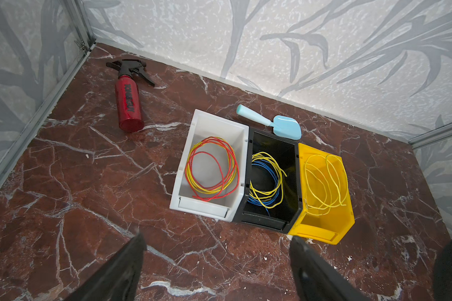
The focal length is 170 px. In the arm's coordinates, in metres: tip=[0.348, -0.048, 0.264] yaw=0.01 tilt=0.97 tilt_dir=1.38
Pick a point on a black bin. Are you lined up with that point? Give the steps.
Black bin: at (281, 147)
Going straight down, the gripper lands at: (176, 245)
Error right in the image ≈ 0.217 m
Error up in the image ≈ 0.185 m
Image right, in the arm's axes = (cos(yaw), sin(yaw)) = (cos(0.01), sin(0.01)) = (1.000, 0.010)
Image up, in the arm's axes = (-sin(yaw), cos(yaw)) = (-0.010, 1.000)
Move = error right × image right + error up × image up = 0.217 × (1.000, 0.010) + 0.185 × (-0.010, 1.000) = (0.215, 0.187) m
New position = tip + move = (0.348, -0.048) + (0.215, 0.187) = (0.563, 0.139) m
Distance to move = √(0.215² + 0.187²) = 0.285 m
Lined up (within 0.02 m)? 0.285 ≥ 0.02, so no
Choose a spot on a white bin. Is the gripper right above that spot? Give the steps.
White bin: at (207, 124)
Going straight down, the gripper lands at: (176, 245)
Error right in the image ≈ 0.040 m
Error up in the image ≈ 0.213 m
Image right, in the arm's axes = (cos(yaw), sin(yaw)) = (cos(0.01), sin(0.01)) = (1.000, 0.010)
Image up, in the arm's axes = (-sin(yaw), cos(yaw)) = (-0.010, 1.000)
Move = error right × image right + error up × image up = 0.040 × (1.000, 0.010) + 0.213 × (-0.010, 1.000) = (0.038, 0.213) m
New position = tip + move = (0.348, -0.048) + (0.038, 0.213) = (0.386, 0.165) m
Distance to move = √(0.038² + 0.213²) = 0.216 m
Lined up (within 0.02 m)? 0.216 ≥ 0.02, so no
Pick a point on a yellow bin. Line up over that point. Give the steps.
Yellow bin: at (320, 229)
Going straight down, the gripper lands at: (176, 245)
Error right in the image ≈ 0.287 m
Error up in the image ≈ 0.024 m
Image right, in the arm's axes = (cos(yaw), sin(yaw)) = (cos(0.01), sin(0.01)) = (1.000, 0.010)
Image up, in the arm's axes = (-sin(yaw), cos(yaw)) = (-0.010, 1.000)
Move = error right × image right + error up × image up = 0.287 × (1.000, 0.010) + 0.024 × (-0.010, 1.000) = (0.287, 0.027) m
New position = tip + move = (0.348, -0.048) + (0.287, 0.027) = (0.635, -0.021) m
Distance to move = √(0.287² + 0.027²) = 0.288 m
Lined up before moving (within 0.02 m)? 0.288 ≥ 0.02, so no
